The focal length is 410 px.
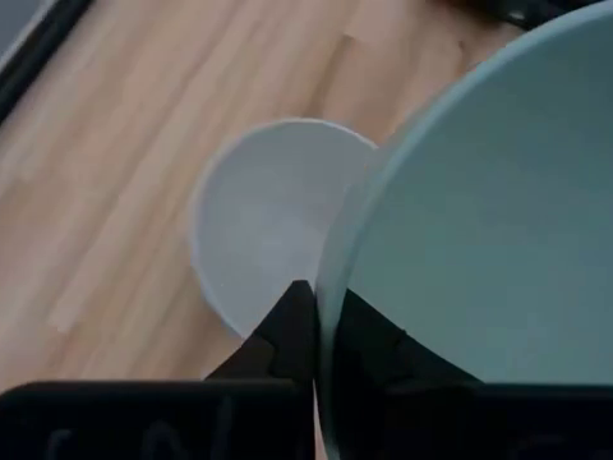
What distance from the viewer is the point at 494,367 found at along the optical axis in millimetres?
134

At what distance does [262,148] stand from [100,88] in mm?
250

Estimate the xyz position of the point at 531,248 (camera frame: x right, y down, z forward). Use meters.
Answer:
(0.069, 0.006, 0.130)

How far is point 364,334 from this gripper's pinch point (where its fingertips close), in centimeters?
3.5

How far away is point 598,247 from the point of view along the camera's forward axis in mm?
133

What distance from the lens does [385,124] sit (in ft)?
1.48

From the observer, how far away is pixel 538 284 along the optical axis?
0.13 m

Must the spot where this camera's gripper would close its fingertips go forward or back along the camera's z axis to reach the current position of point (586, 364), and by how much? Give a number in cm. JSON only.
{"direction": "forward", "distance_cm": 3.0}

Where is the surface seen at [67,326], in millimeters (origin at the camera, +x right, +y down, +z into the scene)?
(-206, 83, 341)

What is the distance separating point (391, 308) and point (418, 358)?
48 millimetres

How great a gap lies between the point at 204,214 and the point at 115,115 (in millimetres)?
227

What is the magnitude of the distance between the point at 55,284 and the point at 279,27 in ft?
1.15

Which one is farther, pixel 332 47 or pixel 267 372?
pixel 332 47

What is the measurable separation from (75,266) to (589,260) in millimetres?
369

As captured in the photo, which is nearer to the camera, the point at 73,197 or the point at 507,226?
the point at 507,226

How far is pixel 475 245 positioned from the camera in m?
0.12

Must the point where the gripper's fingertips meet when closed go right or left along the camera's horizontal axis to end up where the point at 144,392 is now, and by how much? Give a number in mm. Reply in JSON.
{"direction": "left", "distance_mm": 18}

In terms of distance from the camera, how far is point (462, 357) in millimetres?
126

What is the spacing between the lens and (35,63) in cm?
38.7

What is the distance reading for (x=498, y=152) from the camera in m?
0.11

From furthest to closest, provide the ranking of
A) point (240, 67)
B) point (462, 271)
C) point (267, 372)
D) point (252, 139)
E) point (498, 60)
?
point (240, 67)
point (252, 139)
point (462, 271)
point (498, 60)
point (267, 372)

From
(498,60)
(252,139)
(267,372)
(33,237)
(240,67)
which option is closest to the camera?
(267,372)

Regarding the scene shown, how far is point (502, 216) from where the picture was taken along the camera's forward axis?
0.403 ft

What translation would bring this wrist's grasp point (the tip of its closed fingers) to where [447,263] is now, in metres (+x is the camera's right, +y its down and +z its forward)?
(0.036, -0.010, 0.011)

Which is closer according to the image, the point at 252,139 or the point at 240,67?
the point at 252,139

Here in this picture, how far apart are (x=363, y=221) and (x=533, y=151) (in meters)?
0.06

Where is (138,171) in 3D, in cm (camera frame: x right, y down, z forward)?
(-16.2, -5.6, 38.9)
